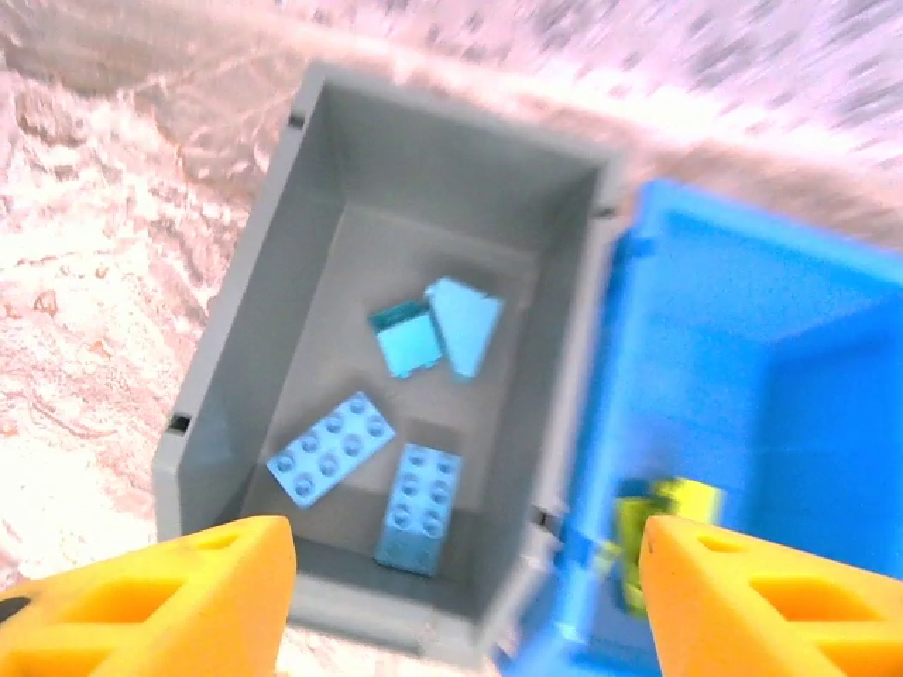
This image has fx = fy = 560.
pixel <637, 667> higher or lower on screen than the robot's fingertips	Lower
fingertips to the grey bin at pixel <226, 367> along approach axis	12.6 centimeters
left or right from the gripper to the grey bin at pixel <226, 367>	Left
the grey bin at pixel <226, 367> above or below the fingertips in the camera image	Above
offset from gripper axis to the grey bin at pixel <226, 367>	9.6 centimeters left, then 3.4 centimeters down
